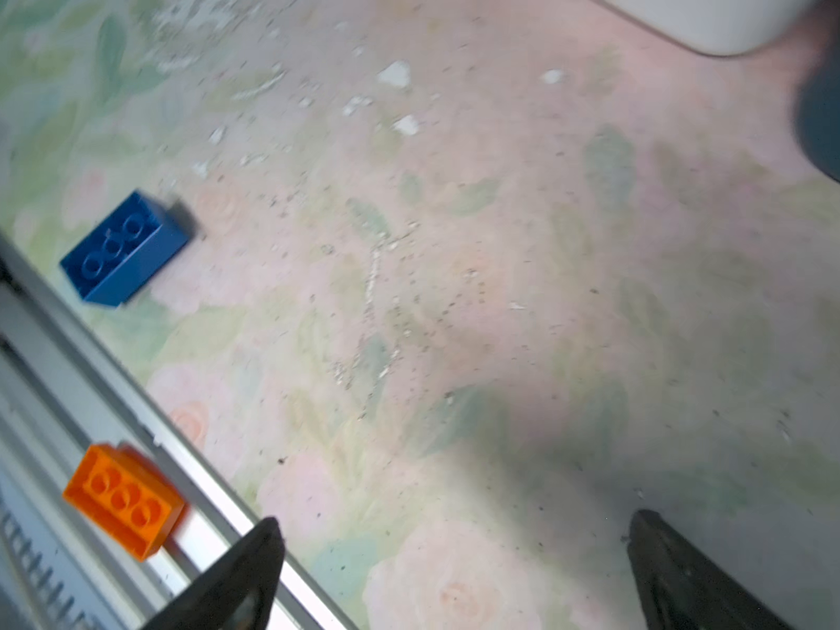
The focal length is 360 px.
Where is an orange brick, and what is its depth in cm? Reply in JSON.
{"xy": [119, 493], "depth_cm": 20.7}
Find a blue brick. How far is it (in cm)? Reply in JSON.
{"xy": [123, 252], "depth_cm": 21.5}
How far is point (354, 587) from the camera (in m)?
0.195
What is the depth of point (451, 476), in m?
0.197
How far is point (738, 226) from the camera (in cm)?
19.9
